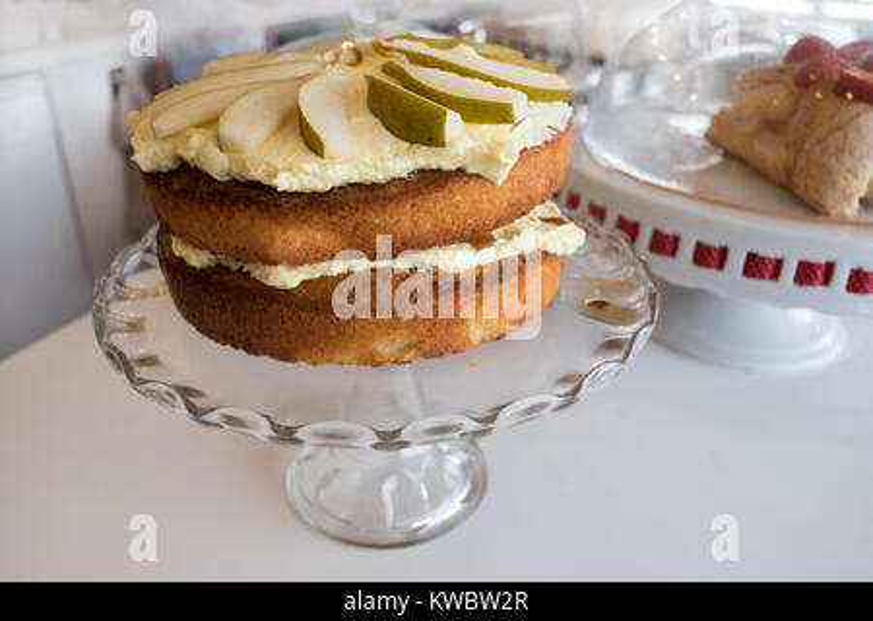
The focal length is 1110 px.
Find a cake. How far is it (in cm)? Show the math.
Location: (361, 198)
Edges: (156, 206), (559, 187)
Span in pixels = sqrt((559 - 156)^2 + (206 - 187)^2) = 403 px
Physical span: about 19.1 cm
Distance = focal length * physical span / span in pixels = 1110 * 19.1 / 403 = 52.6 cm
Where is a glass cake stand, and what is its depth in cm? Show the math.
Location: (381, 412)
Edges: (140, 392), (629, 361)
Span in pixels = sqrt((629 - 140)^2 + (392 - 361)^2) = 490 px
Physical span: about 25.0 cm
Distance = focal length * physical span / span in pixels = 1110 * 25.0 / 490 = 56.6 cm
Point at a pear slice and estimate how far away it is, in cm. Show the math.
Location: (484, 68)
Edges: (379, 43), (571, 92)
Span in pixels = sqrt((571 - 379)^2 + (92 - 43)^2) = 198 px
Physical span: about 9.8 cm
Distance = focal length * physical span / span in pixels = 1110 * 9.8 / 198 = 54.9 cm
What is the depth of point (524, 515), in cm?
59.4
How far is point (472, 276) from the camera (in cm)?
53.9
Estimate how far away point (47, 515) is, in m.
0.585
